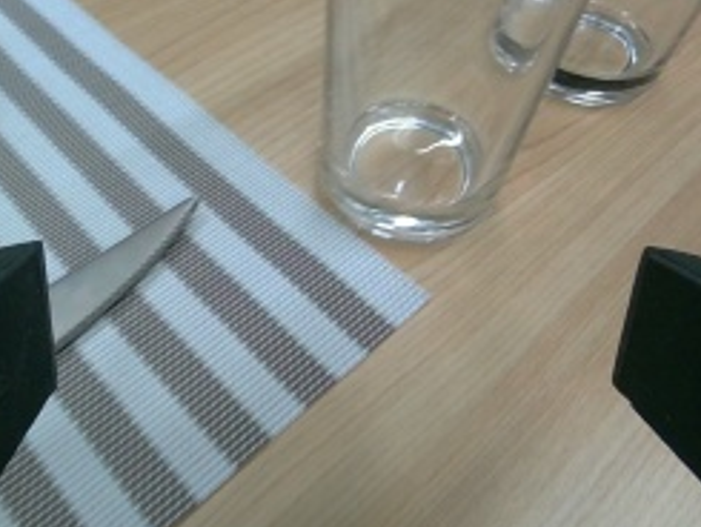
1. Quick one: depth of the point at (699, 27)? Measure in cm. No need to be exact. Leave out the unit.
27
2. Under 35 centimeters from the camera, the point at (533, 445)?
yes
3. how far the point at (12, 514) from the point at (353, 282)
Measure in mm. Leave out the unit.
104
